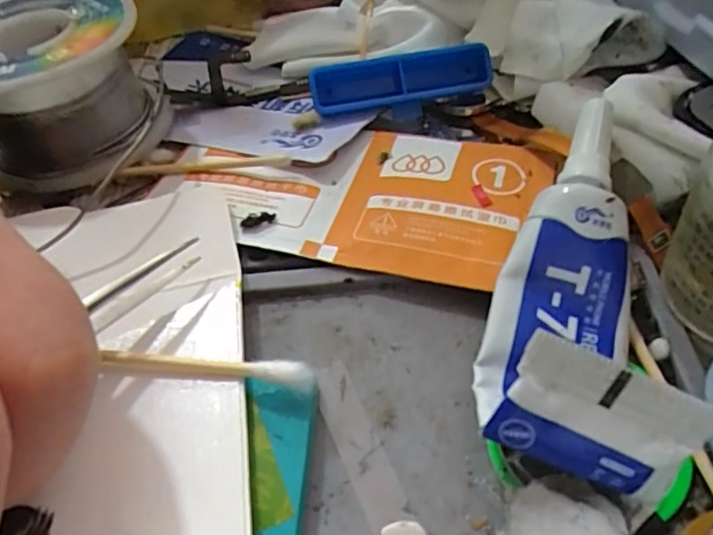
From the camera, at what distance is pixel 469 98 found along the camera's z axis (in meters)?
0.18

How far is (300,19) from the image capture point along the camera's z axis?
0.677 ft

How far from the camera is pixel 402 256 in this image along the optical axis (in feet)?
0.45

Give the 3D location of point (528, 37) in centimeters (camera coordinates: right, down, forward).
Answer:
(4.9, -6.6, 17.2)

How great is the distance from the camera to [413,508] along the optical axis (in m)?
0.11

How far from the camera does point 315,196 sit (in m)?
0.15

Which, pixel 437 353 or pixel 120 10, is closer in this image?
pixel 437 353

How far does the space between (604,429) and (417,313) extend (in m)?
0.05

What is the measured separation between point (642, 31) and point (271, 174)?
0.11 metres

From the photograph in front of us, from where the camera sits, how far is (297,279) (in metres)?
0.14

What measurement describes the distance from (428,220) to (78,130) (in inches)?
3.86

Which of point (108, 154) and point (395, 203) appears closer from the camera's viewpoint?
point (395, 203)

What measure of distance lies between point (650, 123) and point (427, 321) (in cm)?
7.2

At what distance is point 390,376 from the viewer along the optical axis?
0.12m

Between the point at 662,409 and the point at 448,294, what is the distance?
5.4 centimetres

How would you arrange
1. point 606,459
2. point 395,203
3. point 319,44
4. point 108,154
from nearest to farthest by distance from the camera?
point 606,459 → point 395,203 → point 108,154 → point 319,44

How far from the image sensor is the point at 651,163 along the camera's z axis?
0.14 metres

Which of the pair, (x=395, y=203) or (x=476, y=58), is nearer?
(x=395, y=203)

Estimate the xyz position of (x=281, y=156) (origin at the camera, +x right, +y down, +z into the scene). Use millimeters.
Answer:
(-20, -29, 160)

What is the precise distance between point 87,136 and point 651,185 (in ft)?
0.48

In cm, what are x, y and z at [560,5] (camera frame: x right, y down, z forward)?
(5.9, -7.6, 17.5)

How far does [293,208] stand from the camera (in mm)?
150

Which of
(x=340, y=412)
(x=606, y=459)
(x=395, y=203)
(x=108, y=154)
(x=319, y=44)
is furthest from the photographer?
(x=319, y=44)
